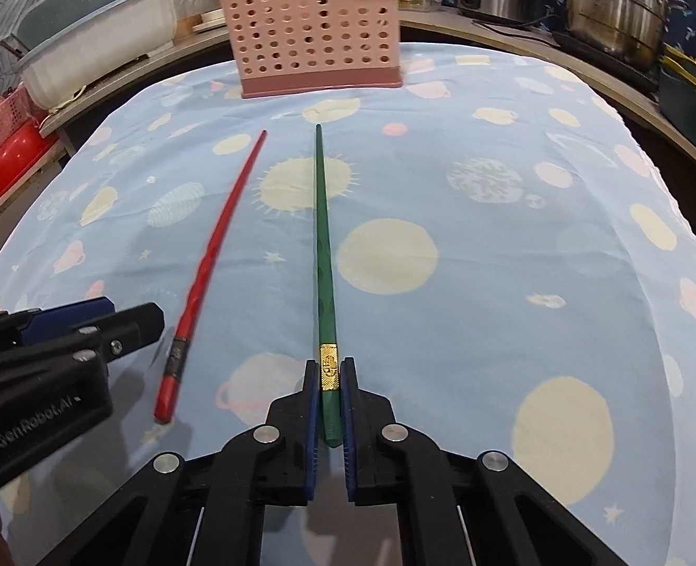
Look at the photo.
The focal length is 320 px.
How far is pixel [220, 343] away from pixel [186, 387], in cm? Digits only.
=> 2.6
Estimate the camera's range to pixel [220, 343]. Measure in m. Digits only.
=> 0.139
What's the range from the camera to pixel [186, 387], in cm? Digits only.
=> 12.6
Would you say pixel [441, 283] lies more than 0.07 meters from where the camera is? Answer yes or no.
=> Yes.
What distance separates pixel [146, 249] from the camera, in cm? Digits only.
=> 18.4
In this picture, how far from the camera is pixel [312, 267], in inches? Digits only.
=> 6.4
